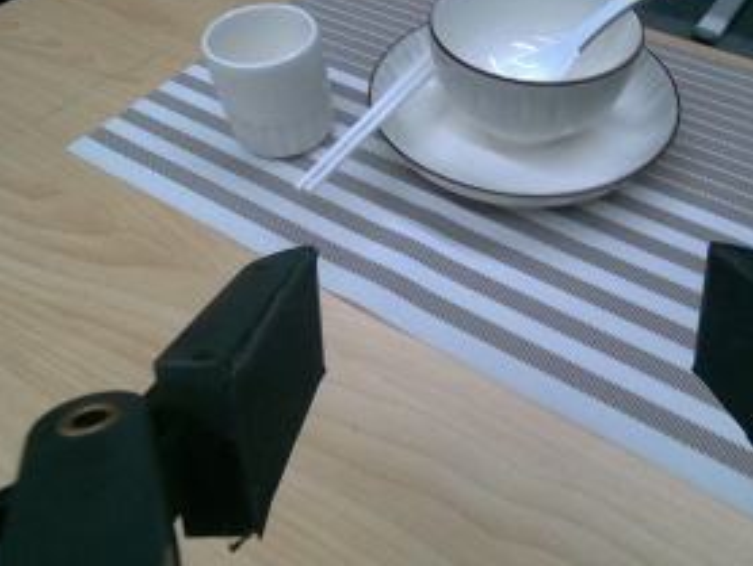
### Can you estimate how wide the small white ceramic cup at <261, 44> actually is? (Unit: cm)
6.0cm wide.

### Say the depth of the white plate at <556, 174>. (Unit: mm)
340mm from the camera.

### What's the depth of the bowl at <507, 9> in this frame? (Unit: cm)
Estimated at 35.3cm.

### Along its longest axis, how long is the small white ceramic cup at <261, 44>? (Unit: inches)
I make the small white ceramic cup at <261, 44> about 3.4in.

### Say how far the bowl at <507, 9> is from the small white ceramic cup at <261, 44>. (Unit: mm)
My estimate is 148mm.

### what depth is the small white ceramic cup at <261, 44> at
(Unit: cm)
Somewhere near 34.7cm.

